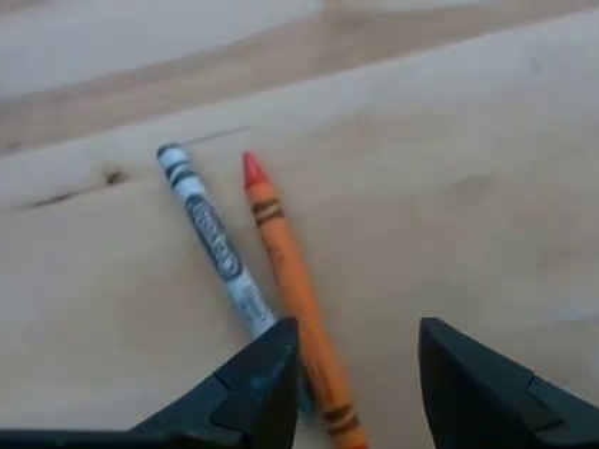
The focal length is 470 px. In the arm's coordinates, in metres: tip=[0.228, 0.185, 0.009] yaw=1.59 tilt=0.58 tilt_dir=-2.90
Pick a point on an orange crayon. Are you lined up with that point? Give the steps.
Orange crayon: at (323, 366)
Spot straight below the gripper: (368, 344)
Offset right in the image ≈ -0.012 m
Offset up in the image ≈ -0.006 m
Image right, in the arm's axes = (cos(yaw), sin(yaw)) = (cos(1.59), sin(1.59)) = (-0.019, 1.000)
Image up, in the arm's axes = (-sin(yaw), cos(yaw)) = (-1.000, -0.019)
Move = offset right × image right + offset up × image up = -0.012 × (-0.019, 1.000) + (-0.006) × (-1.000, -0.019) = (0.006, -0.012) m
Target = tip + move = (0.228, 0.185) + (0.006, -0.012) = (0.234, 0.173) m
Length of the move = √(0.006² + (-0.012)²) = 0.013 m
Lined up (within 0.02 m)? 0.013 < 0.02, so yes
